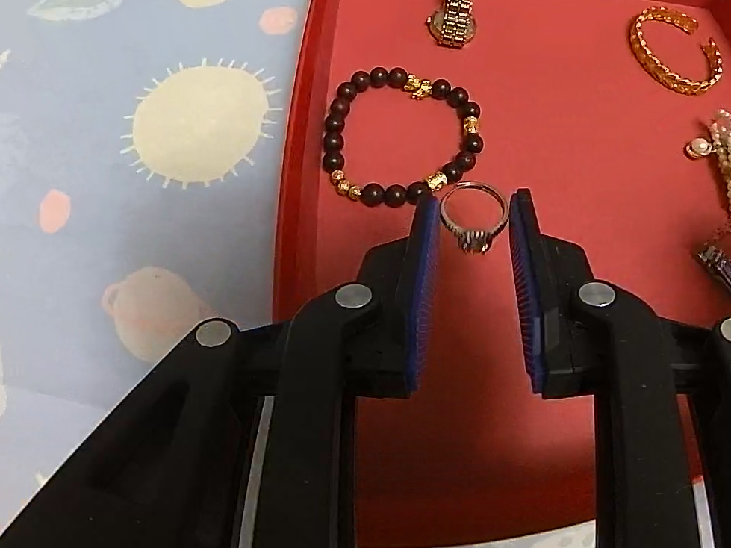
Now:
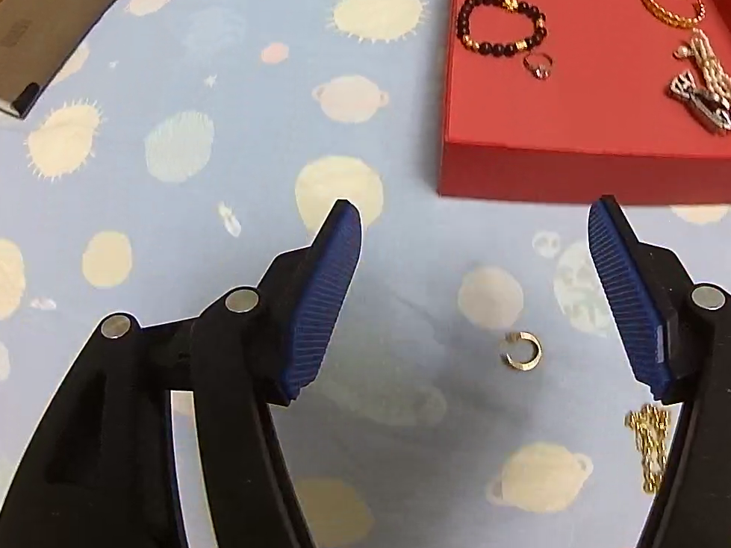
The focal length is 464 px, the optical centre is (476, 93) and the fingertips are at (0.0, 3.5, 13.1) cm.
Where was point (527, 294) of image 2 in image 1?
out of view
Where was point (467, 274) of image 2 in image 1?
out of view
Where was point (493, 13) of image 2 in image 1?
[390, 105]
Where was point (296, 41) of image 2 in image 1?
[79, 180]
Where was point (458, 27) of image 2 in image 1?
[325, 146]
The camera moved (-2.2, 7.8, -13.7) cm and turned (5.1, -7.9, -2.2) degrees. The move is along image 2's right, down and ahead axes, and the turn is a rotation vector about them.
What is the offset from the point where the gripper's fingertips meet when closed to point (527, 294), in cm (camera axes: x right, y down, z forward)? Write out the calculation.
Match in image 1: out of view, so can't triangulate
Depth ≈ 19.8 cm
Right of the camera ≈ 2.3 cm
Down from the camera ≈ 9.2 cm
Offset = (right, down, depth) − fingertips = (2.3, 9.2, 19.8) − (0.0, 3.5, 13.1) = (2.3, 5.7, 6.7) cm
If I closed now, would that point be between the fingertips? no
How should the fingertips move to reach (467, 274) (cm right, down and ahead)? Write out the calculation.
Match in image 1: out of view, so can't triangulate
Depth ≈ 20.2 cm
Right of the camera ≈ -0.4 cm
Down from the camera ≈ 8.3 cm
Offset = (right, down, depth) − fingertips = (-0.4, 8.3, 20.2) − (0.0, 3.5, 13.1) = (-0.4, 4.8, 7.1) cm
If I closed now, would that point be between the fingertips? no
